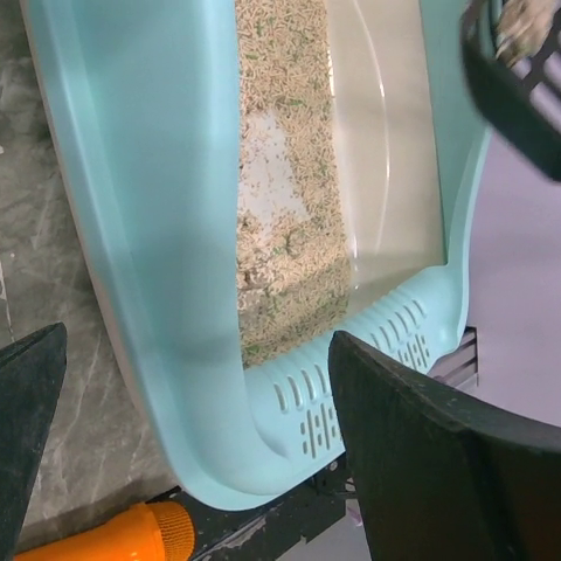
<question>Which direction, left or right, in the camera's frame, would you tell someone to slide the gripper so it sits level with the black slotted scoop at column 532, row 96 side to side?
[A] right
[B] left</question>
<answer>[A] right</answer>
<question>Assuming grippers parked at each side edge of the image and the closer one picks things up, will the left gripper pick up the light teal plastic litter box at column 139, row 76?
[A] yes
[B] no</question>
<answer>[A] yes</answer>
